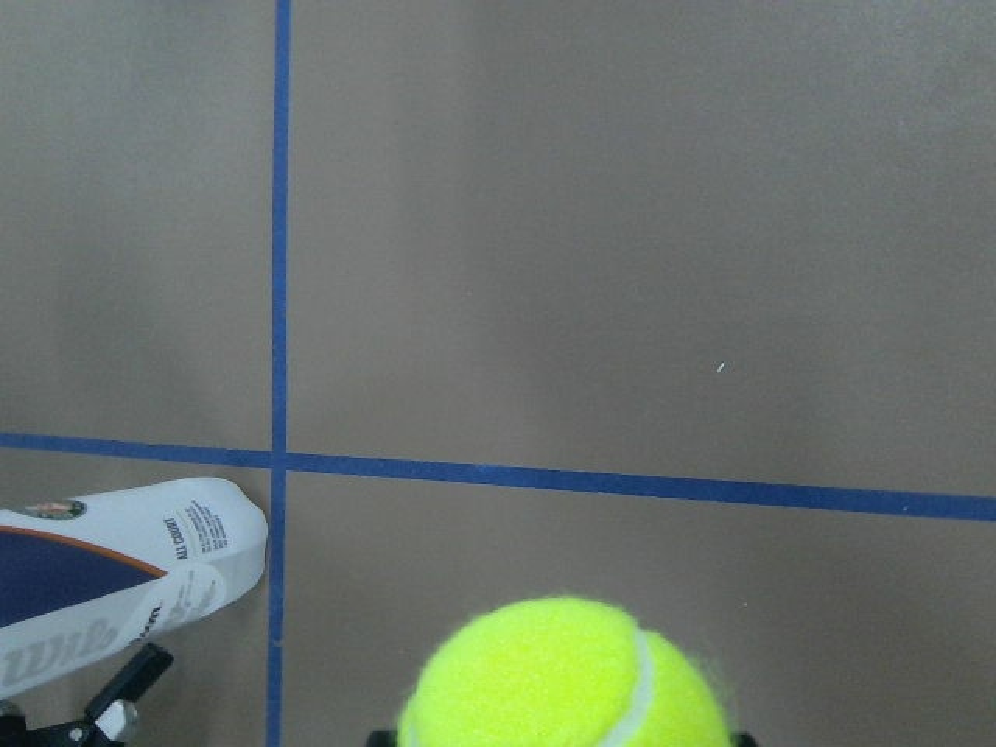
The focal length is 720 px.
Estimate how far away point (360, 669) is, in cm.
39.2
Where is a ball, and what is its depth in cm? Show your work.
Position in the image: (557, 669)
Opposite edges: (422, 672), (699, 672)
Size in pixels = 699 - 422 = 277 px
True size ~ 5.5 cm
Depth = focal length * true size / size in pixels = 720 * 5.5 / 277 = 14.3 cm
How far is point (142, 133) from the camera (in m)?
0.449
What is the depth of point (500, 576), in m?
0.366
